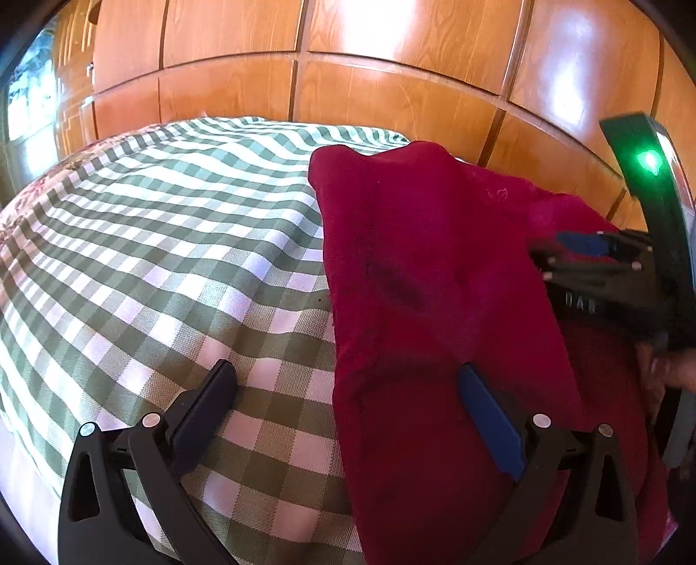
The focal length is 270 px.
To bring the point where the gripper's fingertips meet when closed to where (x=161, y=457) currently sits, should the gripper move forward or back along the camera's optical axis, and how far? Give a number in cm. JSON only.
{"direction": "back", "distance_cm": 8.5}

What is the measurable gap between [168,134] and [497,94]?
24.08 inches

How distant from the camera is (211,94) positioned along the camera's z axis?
44.4 centimetres

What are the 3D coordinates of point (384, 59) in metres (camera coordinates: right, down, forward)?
(0.067, -0.424, 0.355)

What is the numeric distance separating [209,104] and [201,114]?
3.7 centimetres

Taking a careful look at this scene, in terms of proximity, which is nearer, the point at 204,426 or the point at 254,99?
the point at 204,426

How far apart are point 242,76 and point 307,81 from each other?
0.517ft

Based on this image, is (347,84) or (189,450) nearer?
(189,450)

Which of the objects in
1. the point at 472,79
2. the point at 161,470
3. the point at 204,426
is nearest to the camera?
the point at 161,470

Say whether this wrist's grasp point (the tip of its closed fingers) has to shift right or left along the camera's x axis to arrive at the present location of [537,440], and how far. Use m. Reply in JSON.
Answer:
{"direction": "right", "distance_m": 0.055}

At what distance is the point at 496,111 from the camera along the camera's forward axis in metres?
0.368

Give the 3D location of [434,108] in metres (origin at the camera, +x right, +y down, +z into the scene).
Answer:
(0.163, -0.340, 0.404)

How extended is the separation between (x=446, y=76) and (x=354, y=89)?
0.178 meters

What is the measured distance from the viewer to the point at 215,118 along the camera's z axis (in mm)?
425

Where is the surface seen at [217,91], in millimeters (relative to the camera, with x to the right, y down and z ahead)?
(-304, -455, 438)

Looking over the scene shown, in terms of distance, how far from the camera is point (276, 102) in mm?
453

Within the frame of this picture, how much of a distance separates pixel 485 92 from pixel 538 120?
124 millimetres

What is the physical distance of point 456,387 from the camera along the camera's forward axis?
103mm

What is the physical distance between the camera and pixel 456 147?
445 millimetres

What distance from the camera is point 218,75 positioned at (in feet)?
1.337

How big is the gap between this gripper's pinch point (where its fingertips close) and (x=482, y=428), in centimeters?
7.3

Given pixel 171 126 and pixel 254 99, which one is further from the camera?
pixel 254 99

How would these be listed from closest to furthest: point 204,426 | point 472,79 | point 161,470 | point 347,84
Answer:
point 161,470
point 204,426
point 472,79
point 347,84

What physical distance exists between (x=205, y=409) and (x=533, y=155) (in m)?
0.618

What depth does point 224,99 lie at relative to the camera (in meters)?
0.452

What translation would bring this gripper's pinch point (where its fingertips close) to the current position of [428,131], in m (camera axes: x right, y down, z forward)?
(0.155, -0.338, 0.307)

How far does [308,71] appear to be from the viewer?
396 millimetres
